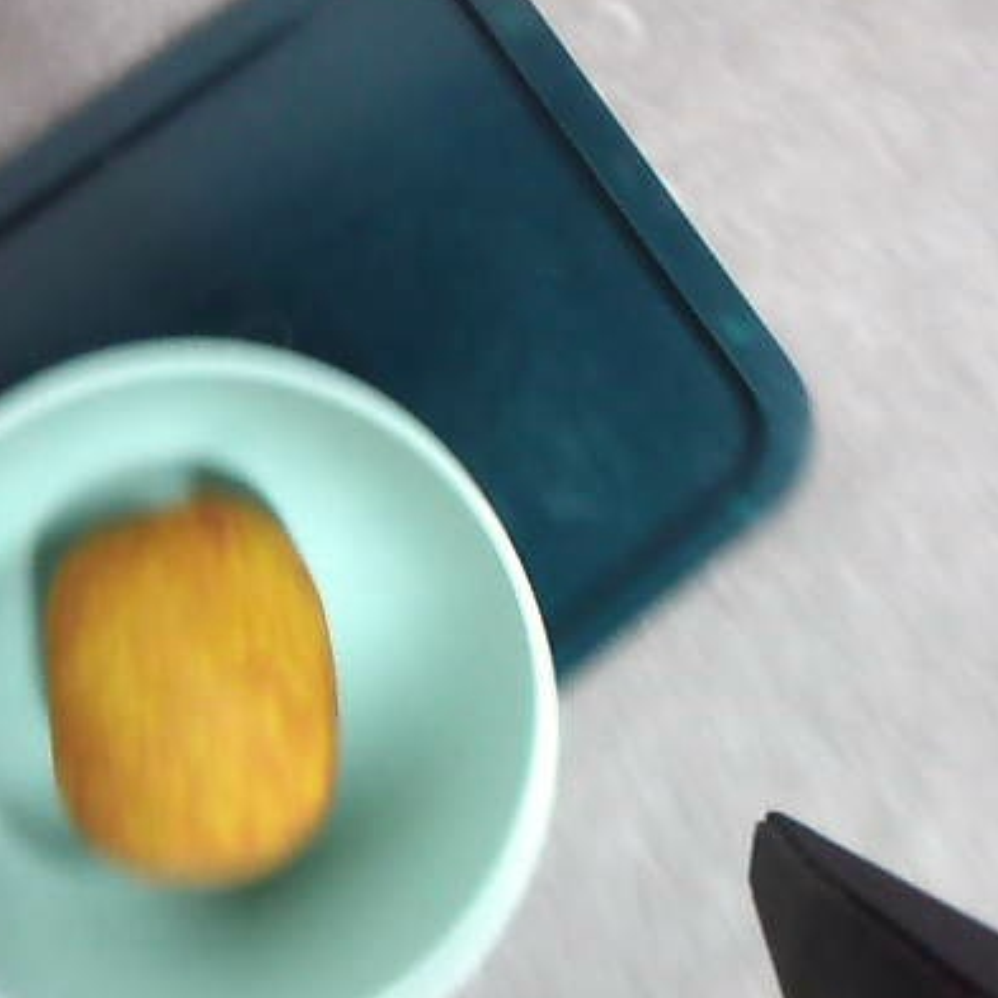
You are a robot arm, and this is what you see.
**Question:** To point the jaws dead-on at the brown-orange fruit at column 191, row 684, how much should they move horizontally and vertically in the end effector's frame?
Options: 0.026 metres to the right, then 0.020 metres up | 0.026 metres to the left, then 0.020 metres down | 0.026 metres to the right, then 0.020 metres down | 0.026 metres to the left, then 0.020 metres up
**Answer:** 0.026 metres to the left, then 0.020 metres down

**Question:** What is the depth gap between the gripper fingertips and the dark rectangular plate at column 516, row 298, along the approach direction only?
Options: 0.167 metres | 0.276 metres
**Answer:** 0.167 metres

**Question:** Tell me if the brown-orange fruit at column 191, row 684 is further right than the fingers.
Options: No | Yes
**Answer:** No

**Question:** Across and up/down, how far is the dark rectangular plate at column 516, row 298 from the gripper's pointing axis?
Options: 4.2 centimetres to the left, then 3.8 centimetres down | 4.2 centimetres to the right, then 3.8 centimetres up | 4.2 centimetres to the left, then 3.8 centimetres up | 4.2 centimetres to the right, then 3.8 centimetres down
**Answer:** 4.2 centimetres to the right, then 3.8 centimetres up

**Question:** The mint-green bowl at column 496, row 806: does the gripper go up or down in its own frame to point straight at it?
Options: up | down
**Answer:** down

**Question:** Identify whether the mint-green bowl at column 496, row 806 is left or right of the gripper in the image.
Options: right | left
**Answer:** right

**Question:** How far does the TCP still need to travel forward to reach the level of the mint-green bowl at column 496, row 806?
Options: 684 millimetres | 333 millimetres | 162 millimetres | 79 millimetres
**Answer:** 79 millimetres

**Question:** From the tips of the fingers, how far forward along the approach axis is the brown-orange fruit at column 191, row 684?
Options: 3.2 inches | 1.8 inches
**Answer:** 3.2 inches

